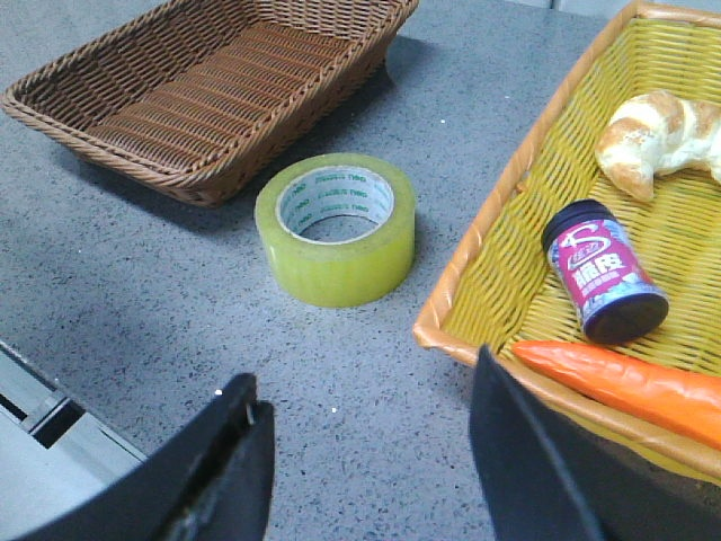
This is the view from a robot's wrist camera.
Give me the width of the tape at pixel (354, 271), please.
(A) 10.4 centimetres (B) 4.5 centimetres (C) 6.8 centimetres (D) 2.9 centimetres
(A)
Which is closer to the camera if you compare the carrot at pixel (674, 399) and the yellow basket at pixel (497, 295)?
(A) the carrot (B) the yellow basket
(A)
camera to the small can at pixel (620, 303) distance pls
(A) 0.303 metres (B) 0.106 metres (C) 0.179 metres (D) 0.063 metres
(A)
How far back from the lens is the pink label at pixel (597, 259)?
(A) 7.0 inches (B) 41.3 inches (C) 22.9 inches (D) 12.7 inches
(D)
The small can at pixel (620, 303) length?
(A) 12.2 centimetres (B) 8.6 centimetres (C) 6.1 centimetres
(B)
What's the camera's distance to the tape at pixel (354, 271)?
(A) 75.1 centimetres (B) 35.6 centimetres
(B)
